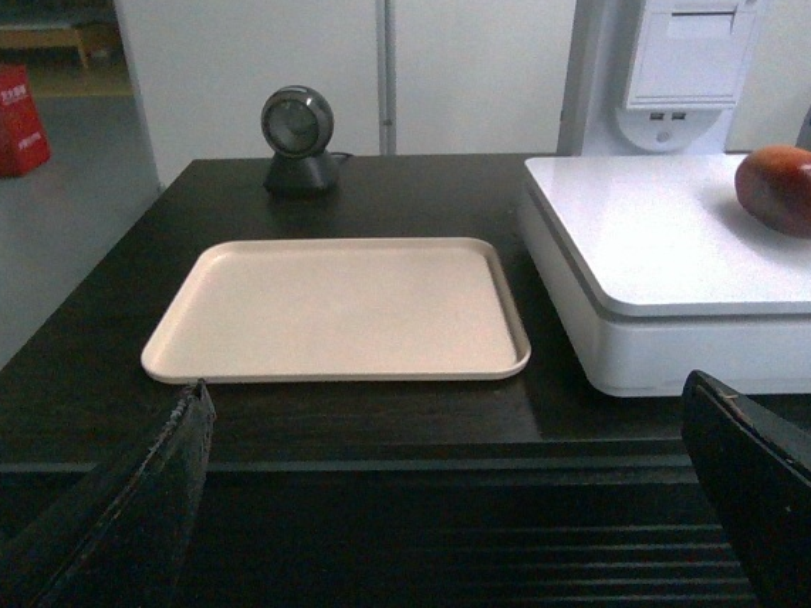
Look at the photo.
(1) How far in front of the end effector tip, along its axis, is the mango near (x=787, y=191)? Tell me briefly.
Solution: Around 30.0 cm to go.
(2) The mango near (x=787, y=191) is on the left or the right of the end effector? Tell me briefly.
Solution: Hmm, right.
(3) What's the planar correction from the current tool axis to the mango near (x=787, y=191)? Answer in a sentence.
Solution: Go 27.2 cm right and 8.1 cm down.
